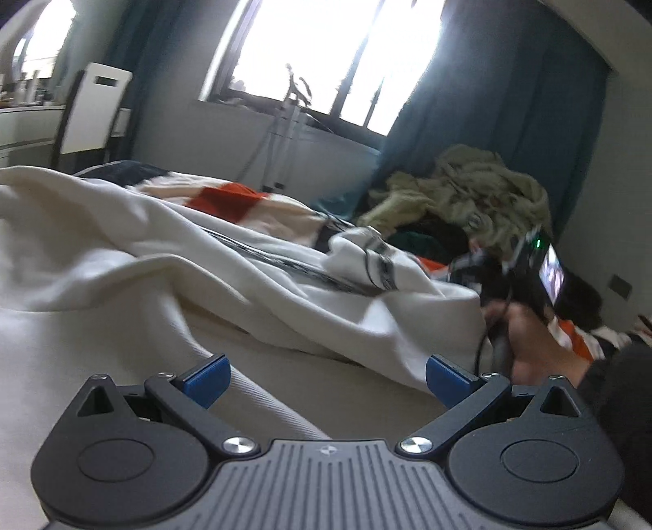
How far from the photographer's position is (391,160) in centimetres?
147.1

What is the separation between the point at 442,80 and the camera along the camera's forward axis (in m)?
1.297

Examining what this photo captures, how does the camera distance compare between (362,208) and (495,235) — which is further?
(362,208)

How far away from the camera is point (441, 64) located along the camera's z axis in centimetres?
125.3

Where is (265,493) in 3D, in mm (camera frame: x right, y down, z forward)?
(-12, 39, 48)

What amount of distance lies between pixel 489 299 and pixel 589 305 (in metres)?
1.567

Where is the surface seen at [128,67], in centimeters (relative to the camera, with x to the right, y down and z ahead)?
(-114.3, -123.6, 111.0)

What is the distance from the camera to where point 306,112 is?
1.396 meters

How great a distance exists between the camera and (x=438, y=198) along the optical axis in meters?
1.369

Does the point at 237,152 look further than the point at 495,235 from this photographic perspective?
Yes

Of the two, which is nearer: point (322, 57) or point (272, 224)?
point (272, 224)

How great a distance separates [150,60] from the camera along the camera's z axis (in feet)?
3.738

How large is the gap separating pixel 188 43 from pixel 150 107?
0.435 meters

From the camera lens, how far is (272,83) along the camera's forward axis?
4.869 feet

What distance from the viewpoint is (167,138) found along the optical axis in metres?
1.428

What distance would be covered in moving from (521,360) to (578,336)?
533 millimetres

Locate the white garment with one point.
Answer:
[171,253]

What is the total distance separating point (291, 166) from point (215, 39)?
931 mm
